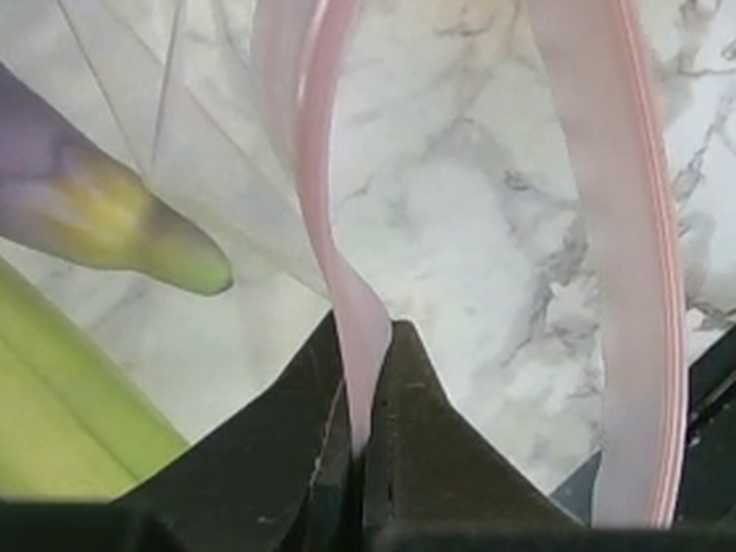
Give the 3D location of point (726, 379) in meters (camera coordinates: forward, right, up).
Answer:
(0.504, 0.177, -0.051)

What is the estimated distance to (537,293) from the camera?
1.493 ft

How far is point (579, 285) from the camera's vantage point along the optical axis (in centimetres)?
46.6

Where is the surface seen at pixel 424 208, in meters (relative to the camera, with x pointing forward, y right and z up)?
(0.433, 0.024, 0.028)

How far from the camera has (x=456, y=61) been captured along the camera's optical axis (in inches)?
17.44

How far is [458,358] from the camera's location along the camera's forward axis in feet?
1.432

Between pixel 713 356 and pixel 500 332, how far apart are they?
0.411ft

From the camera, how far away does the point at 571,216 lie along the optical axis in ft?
1.528

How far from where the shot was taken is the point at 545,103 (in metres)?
0.462

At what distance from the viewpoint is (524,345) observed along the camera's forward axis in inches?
17.75

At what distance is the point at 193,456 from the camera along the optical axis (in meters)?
0.093

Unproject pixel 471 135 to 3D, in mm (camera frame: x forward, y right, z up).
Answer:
(444, 45, 61)

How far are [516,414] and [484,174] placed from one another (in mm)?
104

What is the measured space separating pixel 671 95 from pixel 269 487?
0.452 m

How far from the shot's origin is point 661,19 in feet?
1.626
